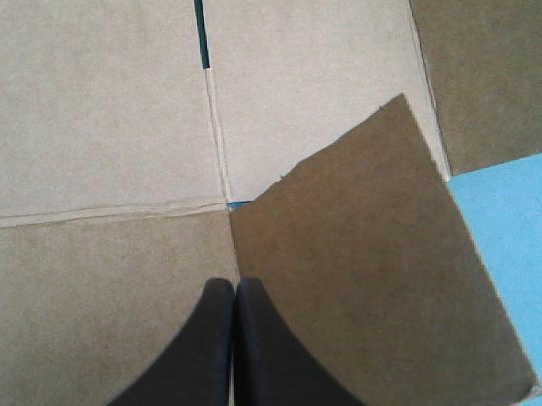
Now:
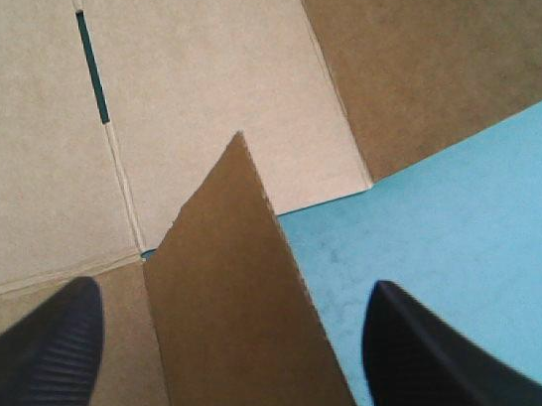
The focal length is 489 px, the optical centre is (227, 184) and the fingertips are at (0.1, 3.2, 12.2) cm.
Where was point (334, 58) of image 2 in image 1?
[431, 49]
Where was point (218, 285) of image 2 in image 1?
[345, 240]
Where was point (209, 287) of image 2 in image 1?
[331, 241]
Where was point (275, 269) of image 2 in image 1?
[436, 229]
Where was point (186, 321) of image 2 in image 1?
[289, 271]
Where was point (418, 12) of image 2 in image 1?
[539, 20]
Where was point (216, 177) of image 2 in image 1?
[360, 136]
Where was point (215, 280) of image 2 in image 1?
[341, 235]
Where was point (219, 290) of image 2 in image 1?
[346, 244]
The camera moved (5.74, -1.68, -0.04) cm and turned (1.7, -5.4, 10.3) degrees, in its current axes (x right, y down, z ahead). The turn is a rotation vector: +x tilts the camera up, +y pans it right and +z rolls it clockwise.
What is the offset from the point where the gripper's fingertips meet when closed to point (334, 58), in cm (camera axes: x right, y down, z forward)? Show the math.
Match in image 1: (431, 49)
Lens distortion: small
Corrected for the turn = (431, 49) rotated by (-1.7, 5.4, -10.3) degrees = (457, 19)
Parallax in x = 457 - 334 = 123 px
Pixels from centre = 457 - 227 = 230 px
Depth = (focal length * move right - pixels from centre * move ahead) / parallax = (489 * 5.74 - 230 * (-0.04)) / 123 = (2806.86 - (-9.2)) / 123 = 2816.06 / 123 = 22.9 cm
Right of the camera = (x - centre x) * depth / focal length = (334 - 227) * 22.9 / 489 = 5.0 cm
Down from the camera = (y - centre y) * depth / focal length = (58 - 184) * 22.9 / 489 = -5.9 cm
From the fingertips = (right, down, depth) - fingertips = (5.0, -5.9, 22.9) - (0.1, 3.2, 12.2) = (4.9, -9.1, 10.7) cm
Between the fingers? no
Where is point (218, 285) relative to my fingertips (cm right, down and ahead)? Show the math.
Match in image 1: (345, 240)
Lens distortion: small
Corrected for the turn = (345, 240) rotated by (-1.7, 5.4, -10.3) degrees = (405, 230)
Parallax in x = 405 - 218 = 187 px
Pixels from centre = 405 - 227 = 178 px
Depth = (focal length * move right - pixels from centre * move ahead) / parallax = (489 * 5.74 - 178 * (-0.04)) / 187 = (2806.86 - (-7.12)) / 187 = 2813.98 / 187 = 15.0 cm
Right of the camera = (x - centre x) * depth / focal length = (218 - 227) * 15.0 / 489 = -0.3 cm
Down from the camera = (y - centre y) * depth / focal length = (285 - 184) * 15.0 / 489 = 3.1 cm
From the fingertips = (right, down, depth) - fingertips = (-0.3, 3.1, 15.0) - (0.1, 3.2, 12.2) = (-0.4, -0.1, 2.8) cm
Between the fingers? no
